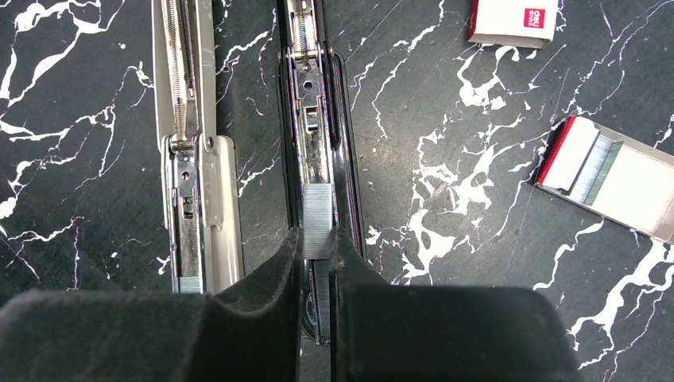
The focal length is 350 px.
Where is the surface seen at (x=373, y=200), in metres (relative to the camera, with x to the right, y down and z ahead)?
(0.019, 0.003, 0.188)

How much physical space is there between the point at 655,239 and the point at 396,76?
16.2 cm

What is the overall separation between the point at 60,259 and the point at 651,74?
34.2 centimetres

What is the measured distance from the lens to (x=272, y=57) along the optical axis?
18.9 cm

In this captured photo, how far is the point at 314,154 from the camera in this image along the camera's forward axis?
15.6 cm

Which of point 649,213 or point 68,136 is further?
point 68,136

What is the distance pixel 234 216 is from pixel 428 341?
16.8cm

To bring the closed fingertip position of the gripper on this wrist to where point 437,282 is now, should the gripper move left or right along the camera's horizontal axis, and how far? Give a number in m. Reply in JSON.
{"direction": "right", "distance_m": 0.062}

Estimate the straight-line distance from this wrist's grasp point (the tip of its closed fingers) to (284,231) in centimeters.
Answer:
4.7

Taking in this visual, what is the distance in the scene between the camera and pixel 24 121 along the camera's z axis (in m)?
0.198

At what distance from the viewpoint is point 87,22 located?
19.4cm

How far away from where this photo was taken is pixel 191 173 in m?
0.166

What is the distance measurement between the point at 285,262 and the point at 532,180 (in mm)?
146

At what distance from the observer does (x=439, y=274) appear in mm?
187

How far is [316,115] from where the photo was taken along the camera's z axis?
0.519ft

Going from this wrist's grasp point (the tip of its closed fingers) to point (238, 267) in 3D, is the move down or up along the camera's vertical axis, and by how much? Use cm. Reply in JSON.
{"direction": "down", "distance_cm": 2.2}

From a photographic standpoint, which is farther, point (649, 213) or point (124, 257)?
point (124, 257)

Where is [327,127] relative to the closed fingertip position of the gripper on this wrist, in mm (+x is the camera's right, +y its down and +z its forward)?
(3, -48, 9)

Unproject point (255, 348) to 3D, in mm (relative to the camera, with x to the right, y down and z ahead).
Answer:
(-13, 24, 53)

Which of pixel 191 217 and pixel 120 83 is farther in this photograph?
pixel 120 83

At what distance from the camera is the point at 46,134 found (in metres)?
0.198

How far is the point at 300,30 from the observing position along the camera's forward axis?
0.163 m

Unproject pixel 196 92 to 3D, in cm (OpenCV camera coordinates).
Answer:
(-7.1, -5.1, 17.2)

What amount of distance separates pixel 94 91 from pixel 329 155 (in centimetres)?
14.7

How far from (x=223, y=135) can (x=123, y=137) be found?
0.060m
